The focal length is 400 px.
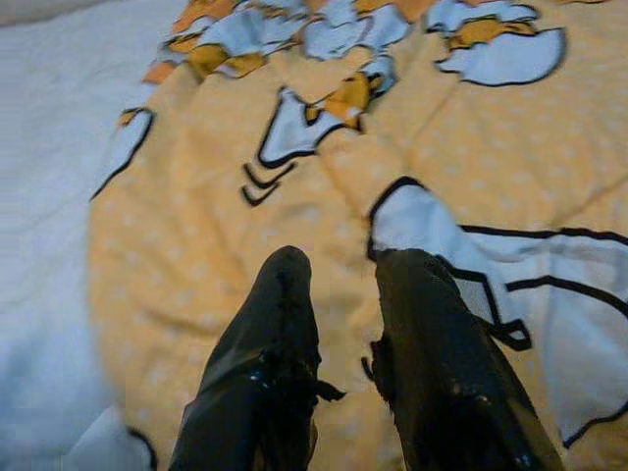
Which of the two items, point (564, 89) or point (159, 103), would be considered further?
point (159, 103)

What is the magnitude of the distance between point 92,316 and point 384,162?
23.4cm

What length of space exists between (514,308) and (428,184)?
101 mm

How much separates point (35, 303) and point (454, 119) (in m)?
0.362

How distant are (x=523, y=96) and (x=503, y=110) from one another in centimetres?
3.0

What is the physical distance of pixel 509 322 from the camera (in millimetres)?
229

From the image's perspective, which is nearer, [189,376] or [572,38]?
[189,376]

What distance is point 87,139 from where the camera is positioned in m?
0.477

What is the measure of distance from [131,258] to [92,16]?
34.83 inches

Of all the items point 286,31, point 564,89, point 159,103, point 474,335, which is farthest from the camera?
point 286,31

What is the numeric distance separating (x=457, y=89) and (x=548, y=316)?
214mm

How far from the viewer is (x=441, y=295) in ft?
0.240

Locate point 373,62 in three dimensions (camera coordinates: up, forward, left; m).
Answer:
(0.169, 0.396, -0.058)

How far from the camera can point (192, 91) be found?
1.414 feet

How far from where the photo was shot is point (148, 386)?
0.255m

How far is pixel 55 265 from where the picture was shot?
0.330 m

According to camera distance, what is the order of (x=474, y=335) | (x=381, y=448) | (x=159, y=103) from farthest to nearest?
(x=159, y=103), (x=381, y=448), (x=474, y=335)

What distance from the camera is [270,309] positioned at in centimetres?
7.3

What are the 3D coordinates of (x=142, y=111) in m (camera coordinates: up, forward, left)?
(0.121, 0.398, 0.174)

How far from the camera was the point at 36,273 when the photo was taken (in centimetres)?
32.7

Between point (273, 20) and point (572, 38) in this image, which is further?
point (273, 20)

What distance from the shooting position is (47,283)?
318 millimetres

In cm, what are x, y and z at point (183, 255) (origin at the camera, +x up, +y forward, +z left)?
(-1.7, 29.0, 9.6)
